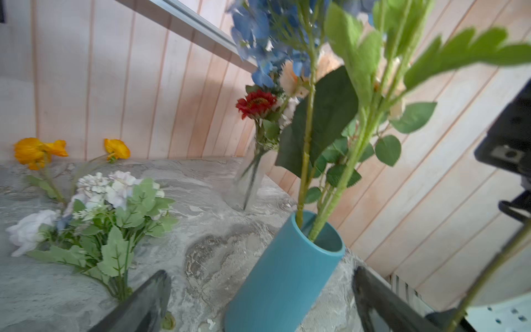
Suppose the lens is sharp at the distance of the teal vase. Is the red bloom blurry from being in front of the focus or behind the focus?

behind the focus

Scanning upward from the bottom edge of the image, which of the red bloom or the teal vase do you hit first?

the teal vase

Which would a lidar pulse from the camera bounce back from sooner: the red bloom or the teal vase?

the teal vase

